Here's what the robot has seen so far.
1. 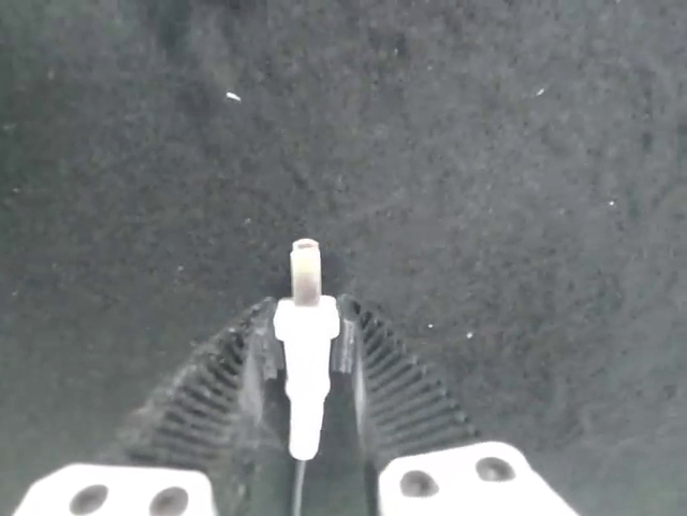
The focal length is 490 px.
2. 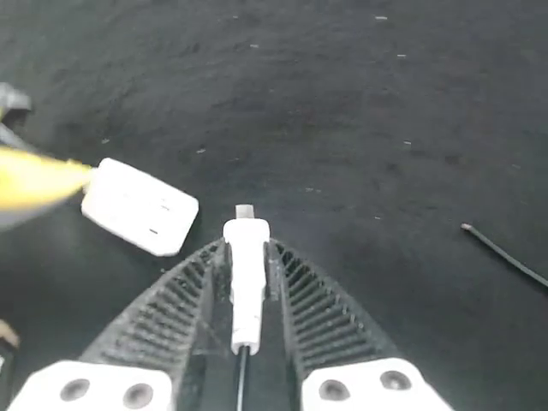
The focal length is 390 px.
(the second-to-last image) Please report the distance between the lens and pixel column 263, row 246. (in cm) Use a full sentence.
Judging by eye, pixel column 263, row 246 is 12.4 centimetres from the camera.
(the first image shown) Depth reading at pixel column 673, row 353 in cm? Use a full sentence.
The distance between the lens and pixel column 673, row 353 is 14.5 centimetres.
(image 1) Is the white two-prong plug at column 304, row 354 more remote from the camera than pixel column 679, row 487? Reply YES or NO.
NO
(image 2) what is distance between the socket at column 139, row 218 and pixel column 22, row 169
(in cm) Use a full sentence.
Measured point to point, the socket at column 139, row 218 and pixel column 22, row 169 are 5.1 centimetres apart.
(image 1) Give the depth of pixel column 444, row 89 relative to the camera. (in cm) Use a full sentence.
Judging by eye, pixel column 444, row 89 is 12.3 centimetres from the camera.
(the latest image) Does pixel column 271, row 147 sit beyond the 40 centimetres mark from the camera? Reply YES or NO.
NO
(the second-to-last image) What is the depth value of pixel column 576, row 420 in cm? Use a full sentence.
In camera coordinates, pixel column 576, row 420 has a depth of 14.5 centimetres.
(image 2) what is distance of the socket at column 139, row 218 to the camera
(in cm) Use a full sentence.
The socket at column 139, row 218 sits 18.3 centimetres from the camera.
